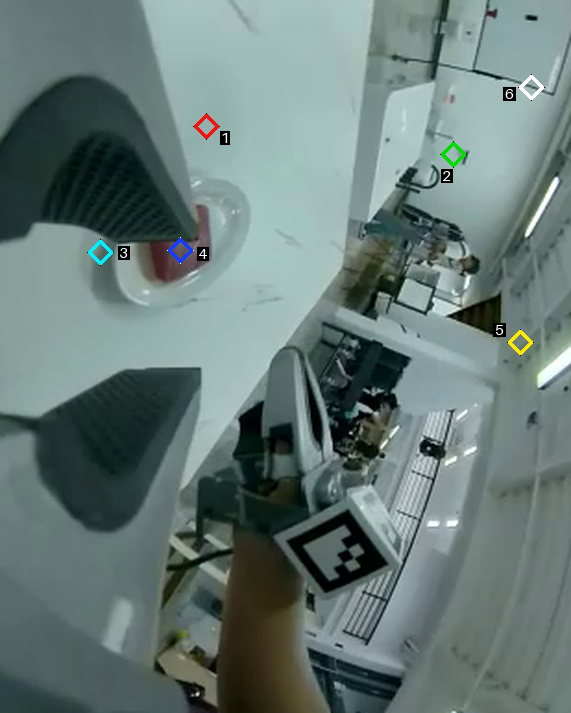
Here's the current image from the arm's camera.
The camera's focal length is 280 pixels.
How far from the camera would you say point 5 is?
Estimated at 137.2 inches.
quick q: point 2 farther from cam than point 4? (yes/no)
Yes
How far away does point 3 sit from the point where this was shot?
Maybe 8.5 inches.
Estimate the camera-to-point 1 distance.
8.7 inches from the camera.
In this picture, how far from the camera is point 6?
Roughly 50.6 inches from the viewpoint.
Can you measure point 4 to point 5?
196.1 inches or so.
